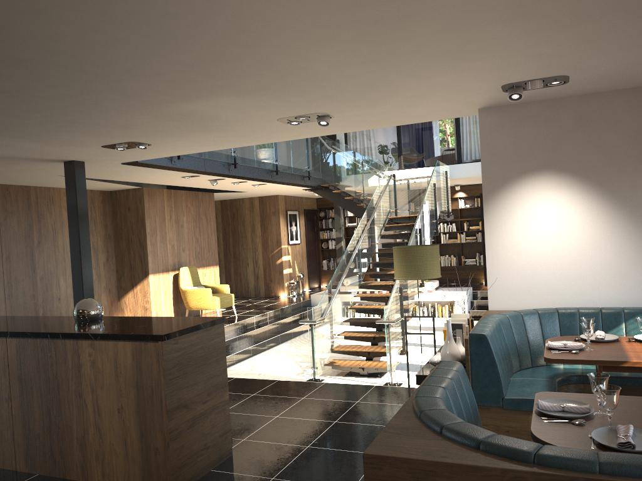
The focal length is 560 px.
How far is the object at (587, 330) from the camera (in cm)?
420.4
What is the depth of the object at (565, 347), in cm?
406.8
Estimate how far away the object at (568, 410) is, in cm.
271.8
